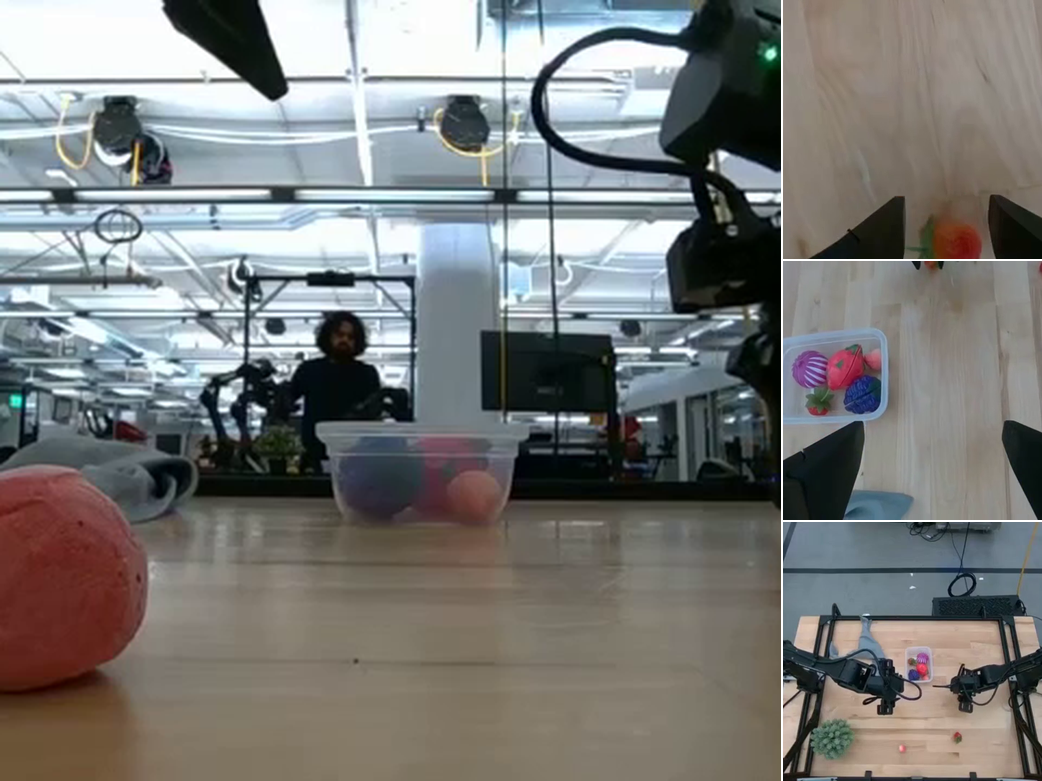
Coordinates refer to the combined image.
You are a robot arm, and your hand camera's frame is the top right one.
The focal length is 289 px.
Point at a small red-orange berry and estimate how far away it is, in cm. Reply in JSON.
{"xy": [954, 250], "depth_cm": 11.6}
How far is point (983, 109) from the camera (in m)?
0.120
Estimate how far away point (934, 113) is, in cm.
12.1
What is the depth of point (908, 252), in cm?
12.7
